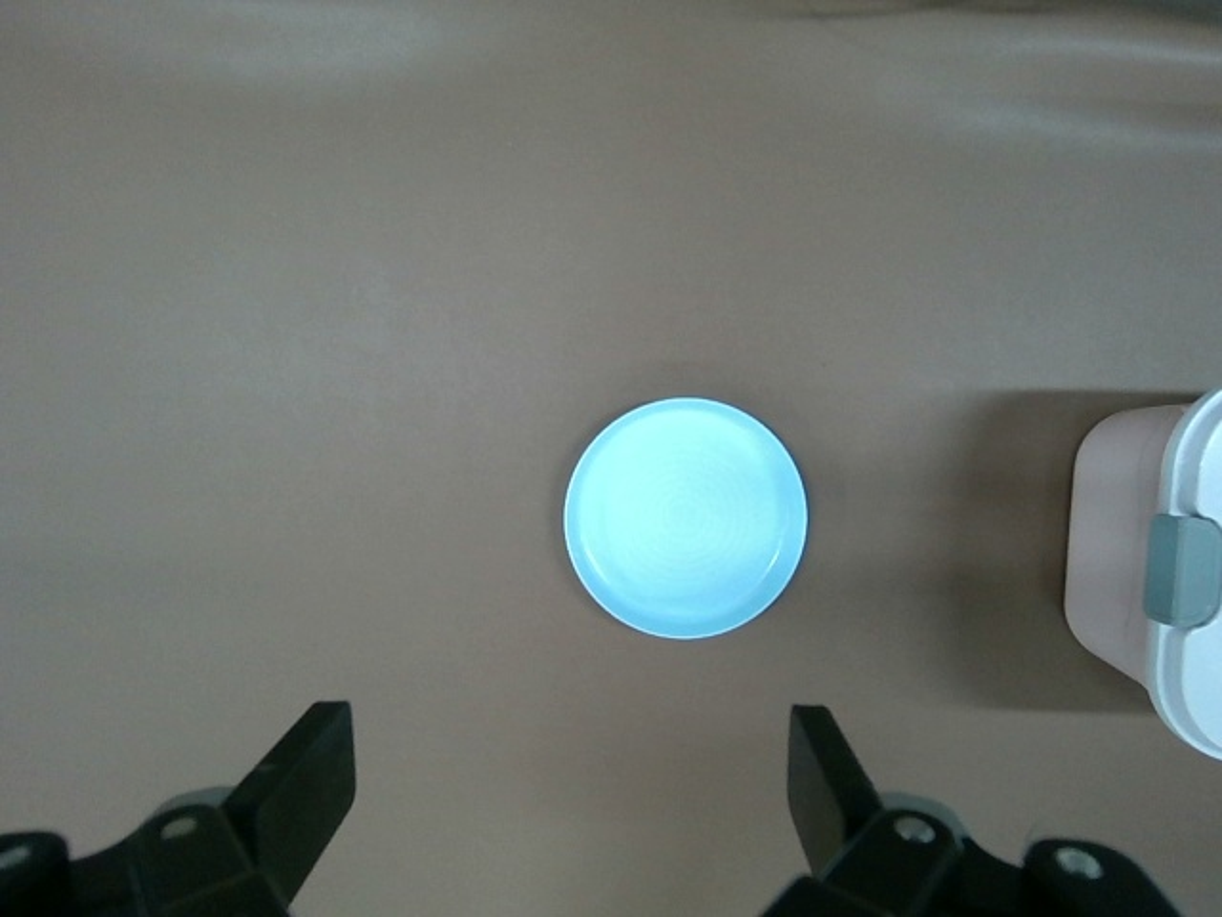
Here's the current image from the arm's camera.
**Question:** From this vantage point, how far off is the light blue plate near <684, 505> in m? Round it. Answer in a sentence.
**Answer:** Looking through the camera, the light blue plate near <684, 505> is about 0.58 m away.

**Question:** Would the light blue plate near <684, 505> make it through a 0.4 m-wide passage?
**Answer:** yes

